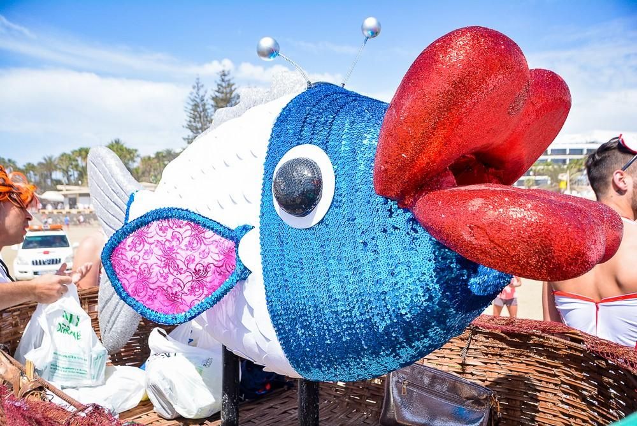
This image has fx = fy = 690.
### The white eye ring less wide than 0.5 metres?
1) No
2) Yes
2) Yes

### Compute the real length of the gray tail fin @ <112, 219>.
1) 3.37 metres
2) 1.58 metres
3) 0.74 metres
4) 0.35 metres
3) 0.74 metres

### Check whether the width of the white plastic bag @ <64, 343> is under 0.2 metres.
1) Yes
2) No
2) No

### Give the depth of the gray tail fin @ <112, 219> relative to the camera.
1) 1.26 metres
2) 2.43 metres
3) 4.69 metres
2) 2.43 metres

